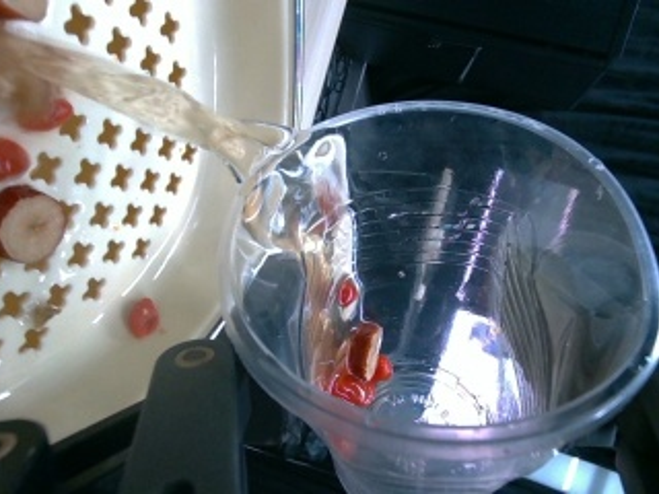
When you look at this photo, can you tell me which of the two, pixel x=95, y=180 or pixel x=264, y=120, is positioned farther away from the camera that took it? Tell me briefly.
Pixel x=264, y=120 is further.
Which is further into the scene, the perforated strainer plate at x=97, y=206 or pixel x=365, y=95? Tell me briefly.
pixel x=365, y=95
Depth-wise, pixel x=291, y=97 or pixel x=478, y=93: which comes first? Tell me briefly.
It looks like pixel x=291, y=97 is nearer.
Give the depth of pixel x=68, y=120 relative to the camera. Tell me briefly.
10.3 cm, roughly.
